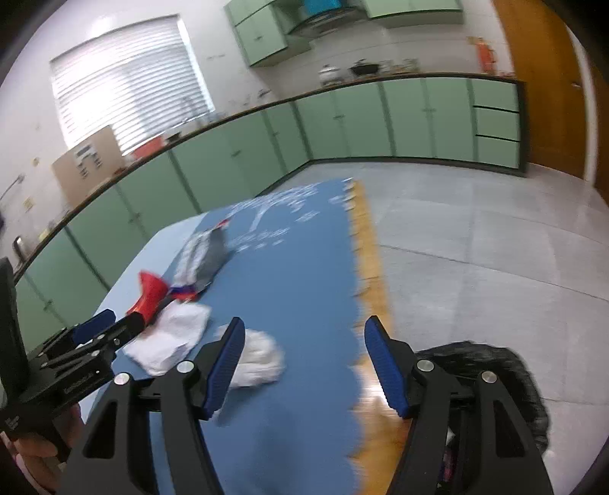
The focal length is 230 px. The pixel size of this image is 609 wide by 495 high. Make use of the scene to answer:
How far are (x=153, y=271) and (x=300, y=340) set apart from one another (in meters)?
0.355

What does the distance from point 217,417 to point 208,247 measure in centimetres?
21.6

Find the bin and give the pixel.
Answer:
(495, 366)

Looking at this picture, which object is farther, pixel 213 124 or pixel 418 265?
pixel 213 124

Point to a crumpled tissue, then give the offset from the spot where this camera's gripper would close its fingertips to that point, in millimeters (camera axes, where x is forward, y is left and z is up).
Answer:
(259, 362), offset (39, 36, -43)

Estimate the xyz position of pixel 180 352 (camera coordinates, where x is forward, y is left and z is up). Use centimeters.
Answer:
(20.1, 12.7, -9.4)

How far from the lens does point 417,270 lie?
87.1 cm

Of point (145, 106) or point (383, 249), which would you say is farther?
point (145, 106)

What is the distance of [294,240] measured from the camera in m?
0.322

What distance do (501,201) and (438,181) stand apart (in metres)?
0.492

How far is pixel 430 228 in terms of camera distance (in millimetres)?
1042

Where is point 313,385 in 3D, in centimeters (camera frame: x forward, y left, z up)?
(16.0, -0.7, -9.6)

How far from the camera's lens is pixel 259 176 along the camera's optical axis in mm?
1913

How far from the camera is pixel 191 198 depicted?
150.3 cm

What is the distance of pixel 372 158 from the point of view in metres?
1.977

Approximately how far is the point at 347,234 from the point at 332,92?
2051mm

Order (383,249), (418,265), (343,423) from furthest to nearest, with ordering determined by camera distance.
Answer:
(383,249)
(418,265)
(343,423)

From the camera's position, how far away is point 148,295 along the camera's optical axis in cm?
25.4

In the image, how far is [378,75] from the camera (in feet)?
5.070
